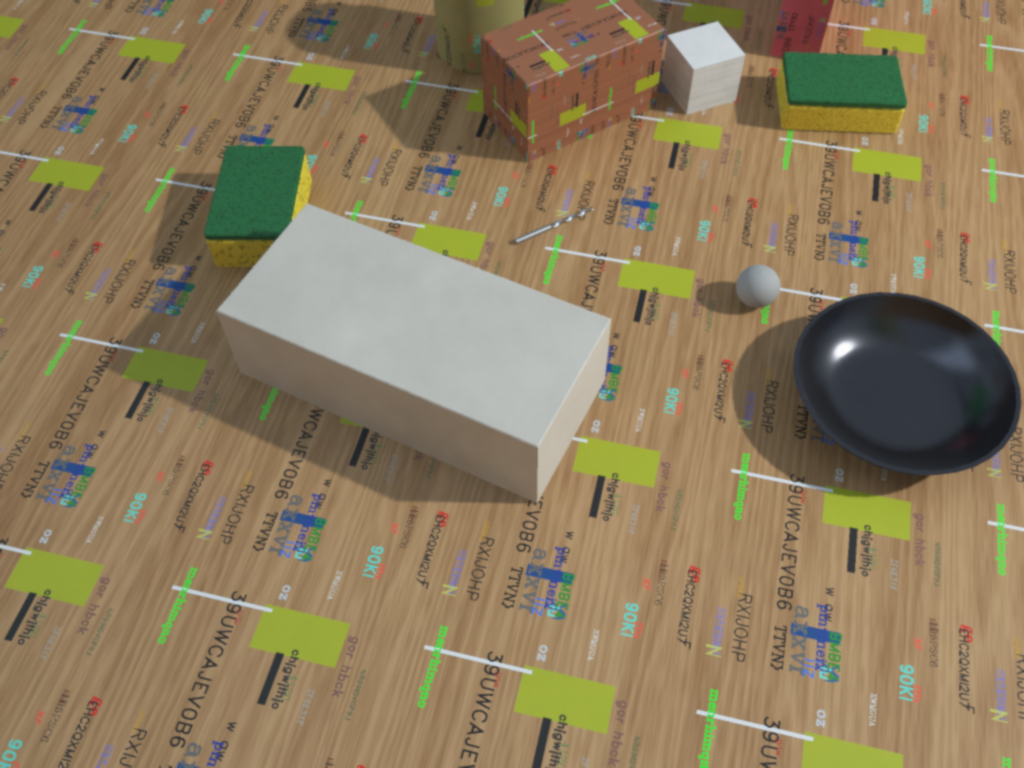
Can you tell if the box seen at x=419, y=348 is closer to the camera than the sponge seen at x=255, y=201?
Answer: yes
How far would I have to move to get from the box seen at x=419, y=348 to the sponge seen at x=255, y=201 in a straight line?
Answer: 0.204 metres
What depth does the camera see the spot at pixel x=728, y=382 at?
Answer: 0.683 metres
What's the distance to the spot at pixel x=515, y=345 from the camera position?
Answer: 0.618 metres
How far does the spot at pixel x=403, y=357 lie from the point of view of this shot?
Answer: 0.614 metres
How far from the camera would you say the spot at pixel x=300, y=231 is?
Answer: 0.673 metres
Which has the larger distance to the camera, the spot at pixel x=126, y=444 or the spot at pixel x=413, y=175?
Answer: the spot at pixel x=413, y=175
Give me the range from the camera to the spot at pixel x=543, y=352.
Answer: 0.615 metres
